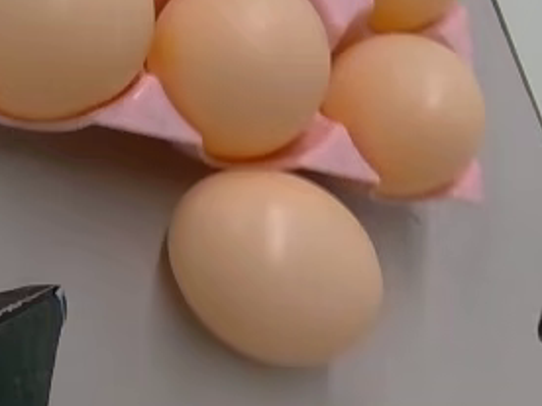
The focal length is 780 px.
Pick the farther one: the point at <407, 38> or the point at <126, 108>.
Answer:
point at <407, 38>
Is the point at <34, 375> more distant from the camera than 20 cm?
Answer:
no
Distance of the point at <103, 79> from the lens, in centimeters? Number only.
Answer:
14.0
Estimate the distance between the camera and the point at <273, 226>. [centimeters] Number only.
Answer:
15.3
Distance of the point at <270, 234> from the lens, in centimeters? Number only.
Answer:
15.2
